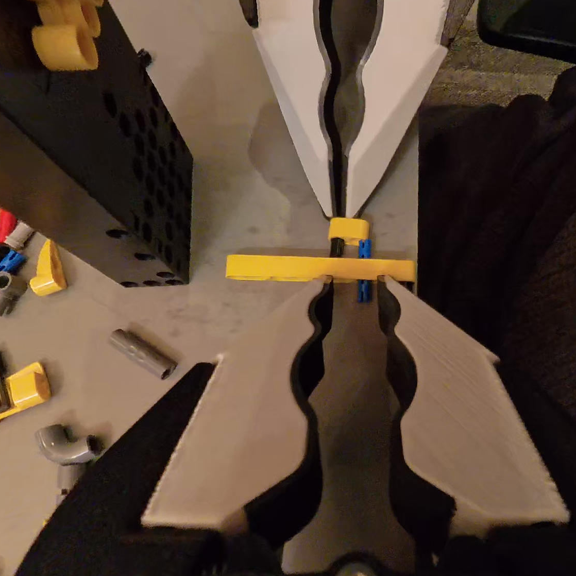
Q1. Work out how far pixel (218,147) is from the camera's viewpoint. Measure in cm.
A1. 18.6 centimetres

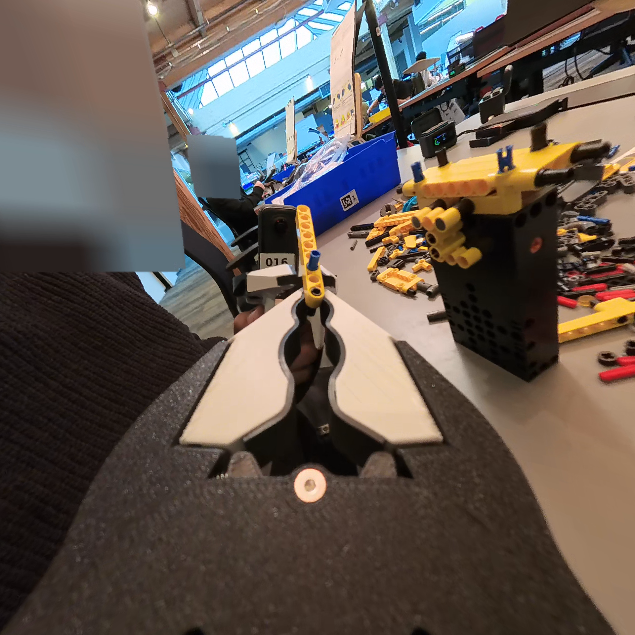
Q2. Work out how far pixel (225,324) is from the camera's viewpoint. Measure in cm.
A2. 252.0 centimetres

